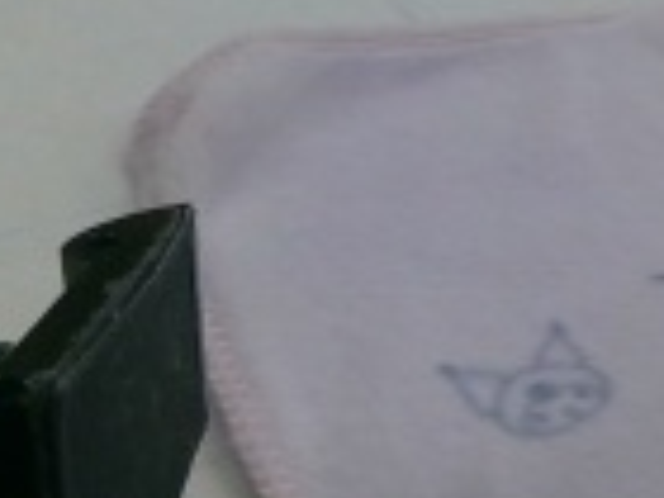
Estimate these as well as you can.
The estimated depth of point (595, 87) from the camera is 255 mm.
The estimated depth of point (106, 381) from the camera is 76 mm.
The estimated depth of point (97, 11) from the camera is 237 mm.
